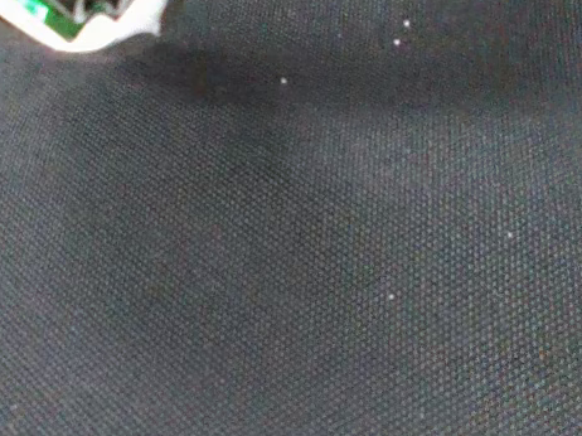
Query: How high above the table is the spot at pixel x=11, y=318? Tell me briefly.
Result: Measured up from the table, the spot at pixel x=11, y=318 is at 0 mm.
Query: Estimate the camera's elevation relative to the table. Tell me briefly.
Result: The lens's height over the table is 93 mm.
